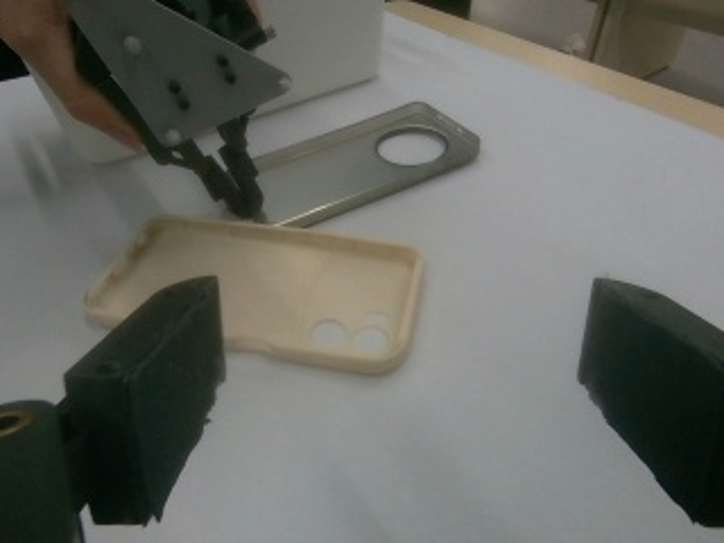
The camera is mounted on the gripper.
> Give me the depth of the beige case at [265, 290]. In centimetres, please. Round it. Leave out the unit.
26
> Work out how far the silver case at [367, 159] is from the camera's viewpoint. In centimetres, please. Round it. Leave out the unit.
35
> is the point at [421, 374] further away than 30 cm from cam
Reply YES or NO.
NO
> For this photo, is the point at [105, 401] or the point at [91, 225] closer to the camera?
point at [105, 401]
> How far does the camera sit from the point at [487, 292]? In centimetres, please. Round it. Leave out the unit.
26
